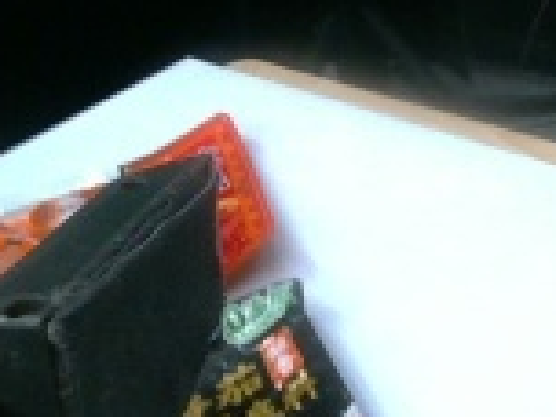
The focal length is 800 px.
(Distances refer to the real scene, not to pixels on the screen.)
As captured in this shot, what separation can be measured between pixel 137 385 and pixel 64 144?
619mm

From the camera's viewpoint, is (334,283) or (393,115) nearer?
(334,283)

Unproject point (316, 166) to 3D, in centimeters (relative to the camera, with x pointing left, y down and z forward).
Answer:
(-2.8, -3.0, 56.3)

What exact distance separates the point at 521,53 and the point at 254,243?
1.322 meters

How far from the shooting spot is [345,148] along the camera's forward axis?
0.573 m

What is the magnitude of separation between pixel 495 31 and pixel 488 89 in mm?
154

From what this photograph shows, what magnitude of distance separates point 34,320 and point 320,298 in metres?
0.385

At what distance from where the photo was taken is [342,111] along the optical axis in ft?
2.027

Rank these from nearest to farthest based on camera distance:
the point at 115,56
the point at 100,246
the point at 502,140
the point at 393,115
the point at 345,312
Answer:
the point at 100,246, the point at 345,312, the point at 502,140, the point at 393,115, the point at 115,56

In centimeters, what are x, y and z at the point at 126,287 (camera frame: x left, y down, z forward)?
(1.4, 0.7, 8.0)

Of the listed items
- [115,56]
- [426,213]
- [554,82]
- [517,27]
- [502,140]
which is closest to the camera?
[426,213]

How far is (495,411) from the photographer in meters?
0.354

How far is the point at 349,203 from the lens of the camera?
20.38 inches

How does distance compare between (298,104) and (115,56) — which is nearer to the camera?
(298,104)

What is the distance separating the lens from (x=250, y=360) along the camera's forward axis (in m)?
0.402

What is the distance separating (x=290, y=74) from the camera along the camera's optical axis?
719 mm

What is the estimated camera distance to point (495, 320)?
0.399 m

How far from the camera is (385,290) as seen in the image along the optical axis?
0.439 metres

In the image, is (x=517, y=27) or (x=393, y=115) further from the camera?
(x=517, y=27)

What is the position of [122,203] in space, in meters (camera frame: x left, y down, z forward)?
(0.016, -0.001, 0.090)

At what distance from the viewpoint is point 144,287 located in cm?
8.3

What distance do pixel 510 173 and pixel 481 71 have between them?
48.92 inches

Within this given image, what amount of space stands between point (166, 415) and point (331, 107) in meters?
0.553
